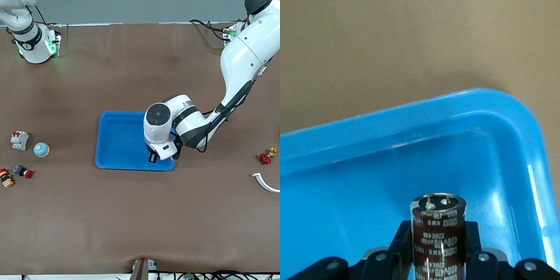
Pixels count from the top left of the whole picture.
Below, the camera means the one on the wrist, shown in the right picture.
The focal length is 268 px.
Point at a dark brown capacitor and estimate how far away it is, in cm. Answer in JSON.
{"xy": [437, 242], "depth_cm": 13.4}
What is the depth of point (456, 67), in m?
0.175
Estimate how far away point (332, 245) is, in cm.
18.7
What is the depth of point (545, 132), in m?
0.181
